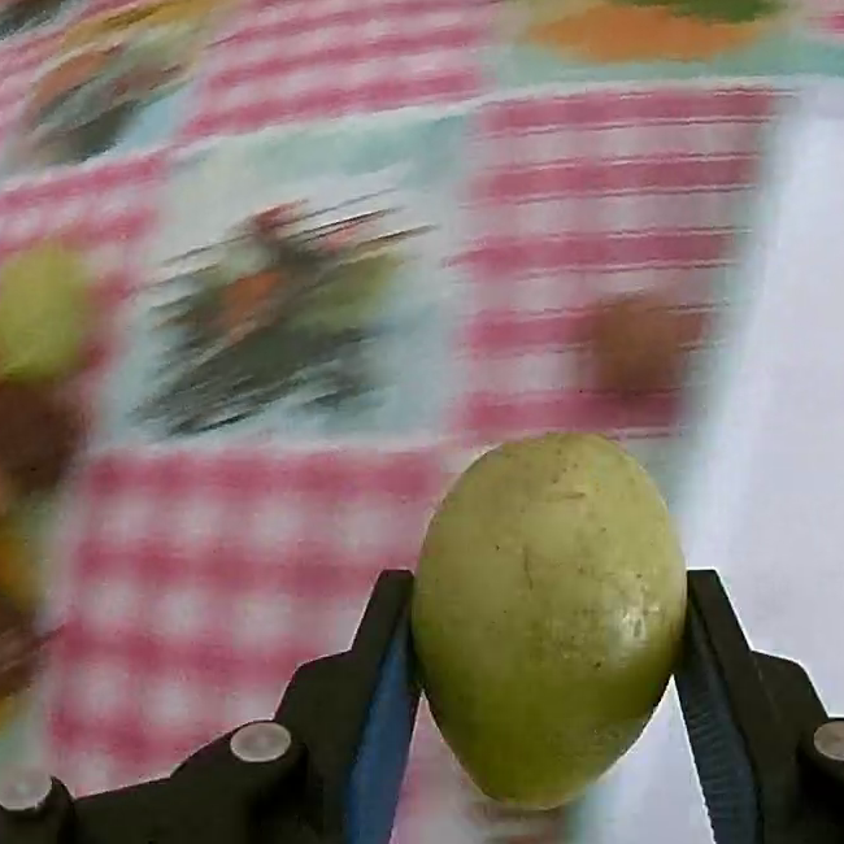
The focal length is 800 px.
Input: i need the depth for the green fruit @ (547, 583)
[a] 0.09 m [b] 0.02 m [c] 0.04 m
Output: a
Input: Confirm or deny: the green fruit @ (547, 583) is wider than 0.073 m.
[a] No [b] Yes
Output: a
